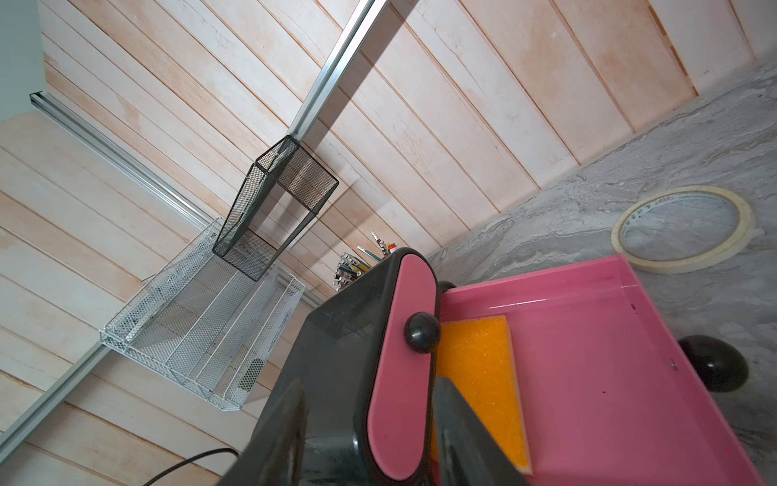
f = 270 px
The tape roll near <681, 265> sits 30.8cm from the gripper's fingertips.
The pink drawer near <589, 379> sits 21.0cm from the camera.
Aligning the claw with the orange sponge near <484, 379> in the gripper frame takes 9.5cm to the right and 11.8cm down.
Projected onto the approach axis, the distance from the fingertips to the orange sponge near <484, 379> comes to 9.9cm.
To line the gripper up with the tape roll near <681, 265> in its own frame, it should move 27.0cm to the right and 3.8cm down.
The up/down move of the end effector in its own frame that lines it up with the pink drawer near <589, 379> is 9.6cm down.
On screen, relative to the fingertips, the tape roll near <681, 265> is higher.
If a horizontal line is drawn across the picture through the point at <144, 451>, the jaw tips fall above it.
